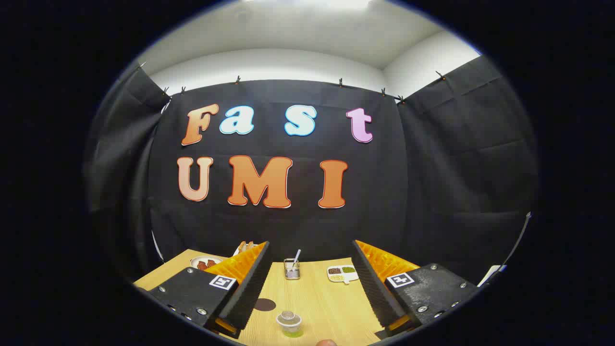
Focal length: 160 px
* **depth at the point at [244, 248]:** 56.6 cm
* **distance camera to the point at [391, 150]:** 90.7 cm
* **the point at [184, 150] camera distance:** 72.9 cm
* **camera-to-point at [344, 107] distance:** 89.9 cm
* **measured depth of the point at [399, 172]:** 89.8 cm
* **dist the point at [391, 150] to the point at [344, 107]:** 43.4 cm
